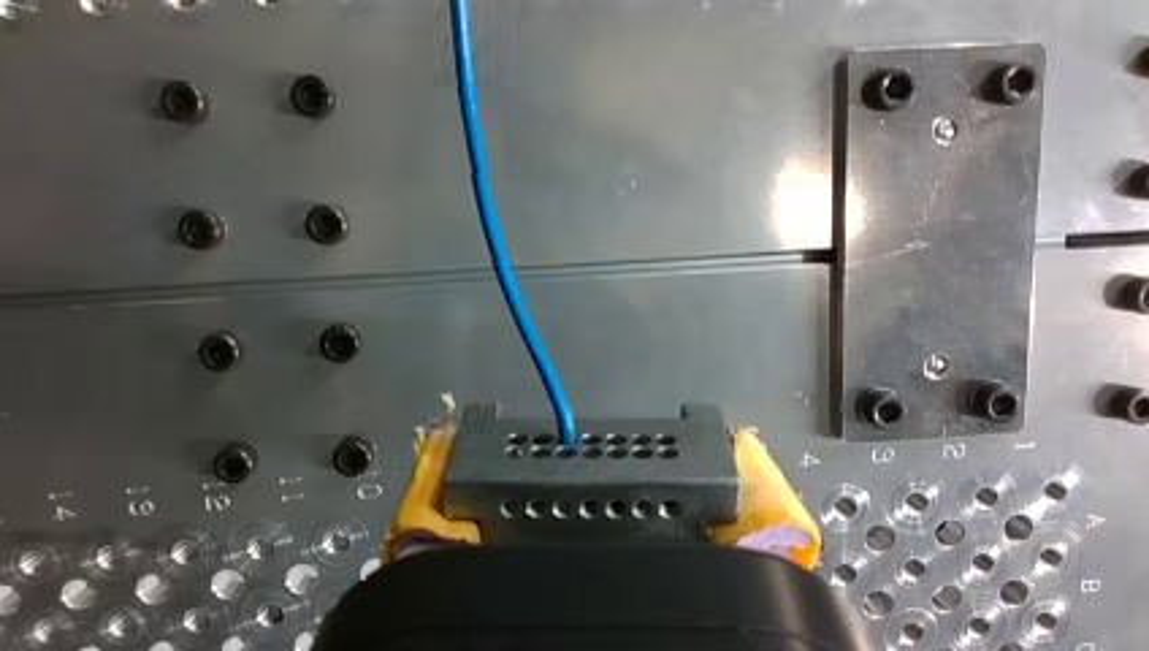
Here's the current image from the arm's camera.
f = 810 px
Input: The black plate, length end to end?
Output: About 3.9 inches.
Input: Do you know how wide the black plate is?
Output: About 2.0 inches.
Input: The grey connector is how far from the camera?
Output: About 4.4 inches.
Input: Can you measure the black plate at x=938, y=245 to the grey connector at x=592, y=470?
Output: About 5.5 inches.
